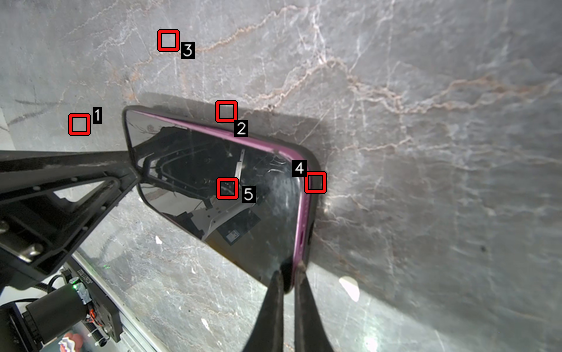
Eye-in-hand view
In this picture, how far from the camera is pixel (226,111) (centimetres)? around 11.0 cm
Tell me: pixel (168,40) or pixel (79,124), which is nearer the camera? pixel (168,40)
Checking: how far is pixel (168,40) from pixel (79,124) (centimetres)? around 18.3 cm
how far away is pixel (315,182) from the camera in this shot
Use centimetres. around 8.9 cm
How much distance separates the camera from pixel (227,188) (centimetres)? around 10.4 cm
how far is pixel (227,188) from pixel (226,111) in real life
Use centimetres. around 4.0 cm
